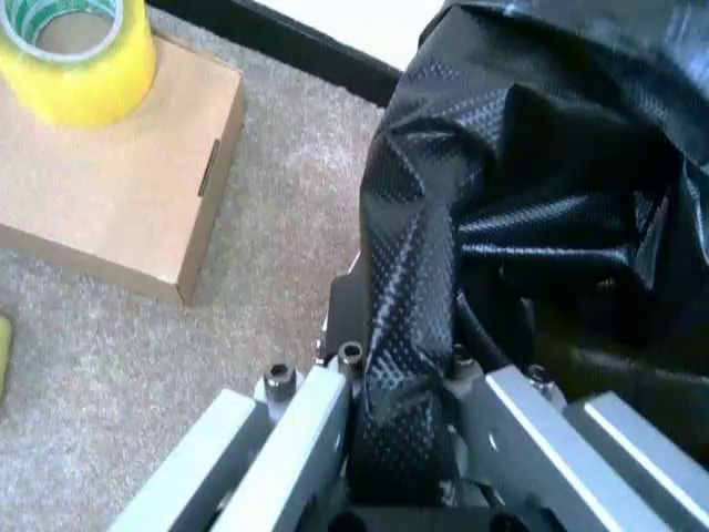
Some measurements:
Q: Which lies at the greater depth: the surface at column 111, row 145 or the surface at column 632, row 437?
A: surface at column 111, row 145
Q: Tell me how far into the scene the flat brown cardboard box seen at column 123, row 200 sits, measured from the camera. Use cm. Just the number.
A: 30.8
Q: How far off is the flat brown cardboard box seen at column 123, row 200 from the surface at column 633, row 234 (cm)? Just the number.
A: 35.3
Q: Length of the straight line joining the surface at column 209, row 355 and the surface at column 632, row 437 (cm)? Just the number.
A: 34.0
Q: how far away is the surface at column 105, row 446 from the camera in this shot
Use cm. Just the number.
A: 30.5
